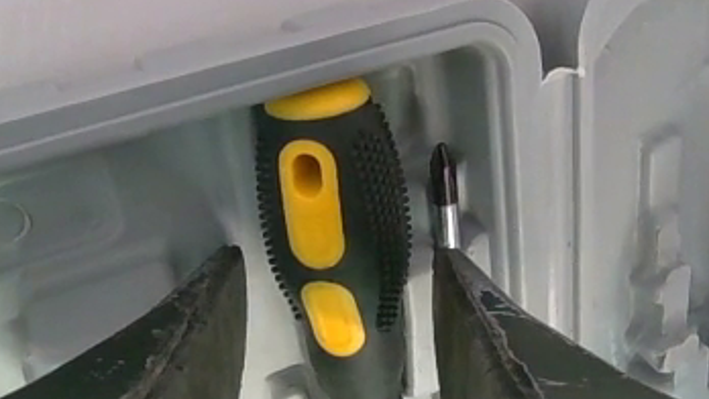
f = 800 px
- Relative to my gripper, is the grey hinged plastic tool case at (705, 147) on the left or the right?
- Right
- Q: how far are the fingertips from the screwdriver at (331, 180) in centimetres?
- 2.8 cm
